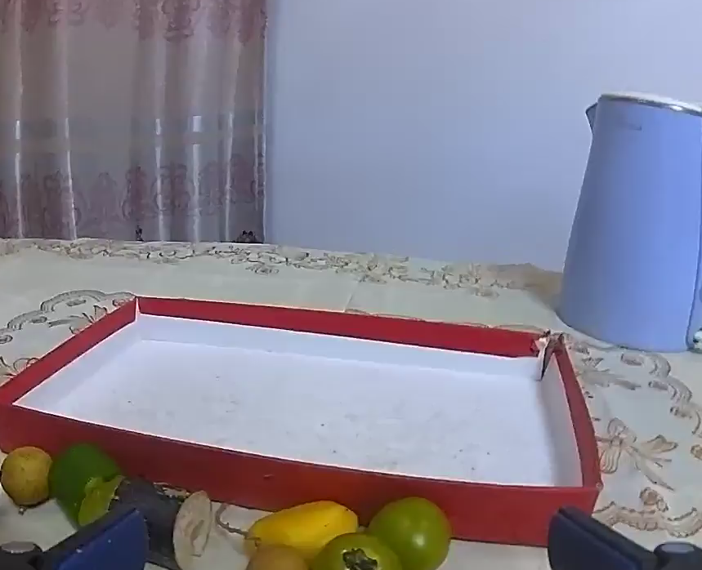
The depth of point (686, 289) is 49.4 centimeters.
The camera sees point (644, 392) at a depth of 41.4 centimeters.
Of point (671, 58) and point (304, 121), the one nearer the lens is point (671, 58).
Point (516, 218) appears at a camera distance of 125.8 centimeters.
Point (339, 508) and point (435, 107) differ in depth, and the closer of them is point (339, 508).
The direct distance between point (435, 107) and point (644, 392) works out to 98.6 centimeters.
